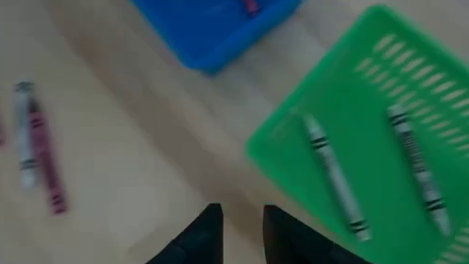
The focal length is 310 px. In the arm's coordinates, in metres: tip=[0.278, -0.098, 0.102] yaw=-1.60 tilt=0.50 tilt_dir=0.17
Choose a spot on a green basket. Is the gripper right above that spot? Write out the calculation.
Green basket: pixel (403, 161)
Going straight down, the gripper lands at: (249, 209)
Error right in the image ≈ 0.106 m
Error up in the image ≈ 0.032 m
Image right, in the arm's axes = (cos(yaw), sin(yaw)) = (cos(-1.60), sin(-1.60)) = (-0.029, -1.000)
Image up, in the arm's axes = (-sin(yaw), cos(yaw)) = (1.000, -0.029)
Move = error right × image right + error up × image up = 0.106 × (-0.029, -1.000) + 0.032 × (1.000, -0.029) = (0.029, -0.107) m
Target = tip + move = (0.278, -0.098) + (0.029, -0.107) = (0.307, -0.205) m
Distance to move = √(0.029² + (-0.107)²) = 0.111 m
Lined up (within 0.02 m)? 0.111 ≥ 0.02, so no
